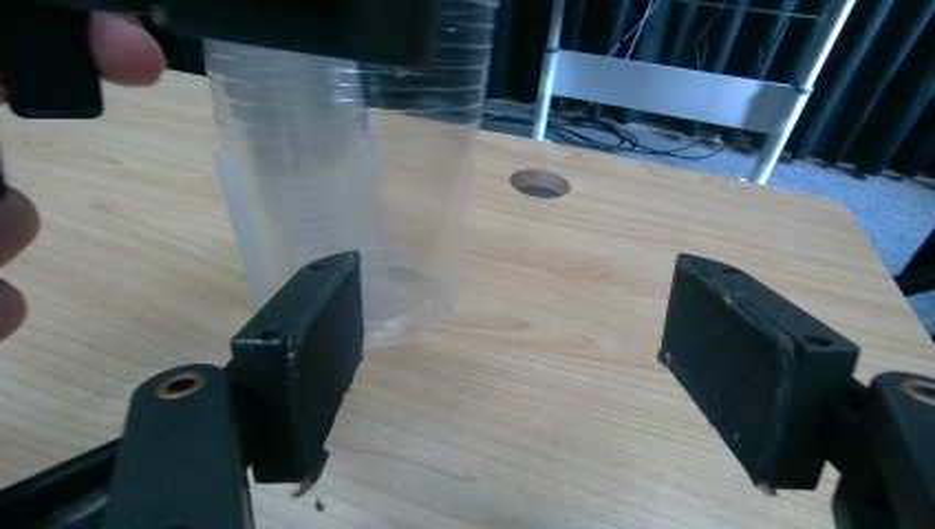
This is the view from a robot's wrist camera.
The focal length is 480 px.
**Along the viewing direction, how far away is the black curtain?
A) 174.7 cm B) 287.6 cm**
A)

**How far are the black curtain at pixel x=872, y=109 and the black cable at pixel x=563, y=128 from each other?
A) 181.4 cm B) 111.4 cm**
B)

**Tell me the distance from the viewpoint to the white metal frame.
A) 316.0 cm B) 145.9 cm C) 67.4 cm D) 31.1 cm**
B)

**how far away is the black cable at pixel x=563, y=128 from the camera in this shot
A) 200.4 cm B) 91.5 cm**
A)

